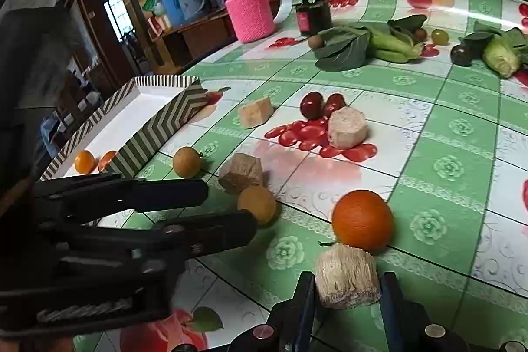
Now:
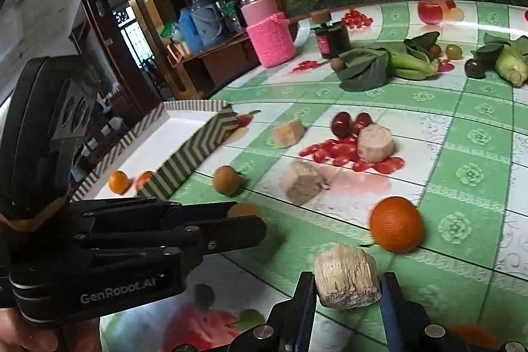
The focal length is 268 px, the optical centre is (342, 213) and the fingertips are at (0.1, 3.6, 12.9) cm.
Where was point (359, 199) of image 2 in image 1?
[324, 188]
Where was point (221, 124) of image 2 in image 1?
[188, 101]
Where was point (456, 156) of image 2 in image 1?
[435, 147]
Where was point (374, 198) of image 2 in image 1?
[341, 188]
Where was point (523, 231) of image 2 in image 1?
[504, 235]
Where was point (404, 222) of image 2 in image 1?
[373, 219]
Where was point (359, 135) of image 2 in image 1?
[330, 117]
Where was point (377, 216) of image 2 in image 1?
[343, 210]
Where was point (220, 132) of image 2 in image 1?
[187, 109]
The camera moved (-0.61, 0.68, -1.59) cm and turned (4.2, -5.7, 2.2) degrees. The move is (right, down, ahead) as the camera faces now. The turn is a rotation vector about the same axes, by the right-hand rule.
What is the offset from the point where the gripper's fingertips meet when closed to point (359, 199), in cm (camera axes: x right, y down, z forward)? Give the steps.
Same point in image 1: (324, 188)
Lens distortion: small
With the camera's turn undone = (324, 188) rotated by (-4.2, 5.7, -2.2) degrees = (350, 208)
Parallax in x = 350 - 359 = -9 px, too small to triangulate
Depth ≈ 18.5 cm
Right of the camera = (x - centre x) * depth / focal length = (359 - 342) * 18.5 / 268 = 1.2 cm
Down from the camera = (y - centre y) * depth / focal length = (199 - 213) * 18.5 / 268 = -1.0 cm
Offset = (right, down, depth) - fingertips = (1.2, -1.0, 18.5) - (0.1, 3.6, 12.9) = (1.1, -4.6, 5.6) cm
Is that point where the fingertips would close? no
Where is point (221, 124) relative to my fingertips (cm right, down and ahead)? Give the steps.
Same point in image 1: (188, 101)
Lens distortion: too large to triangulate
Depth ≈ 28.6 cm
Right of the camera ≈ -14.5 cm
Down from the camera ≈ -10.7 cm
Offset = (right, down, depth) - fingertips = (-14.5, -10.7, 28.6) - (0.1, 3.6, 12.9) = (-14.6, -14.3, 15.7) cm
Is that point where the fingertips would close? no
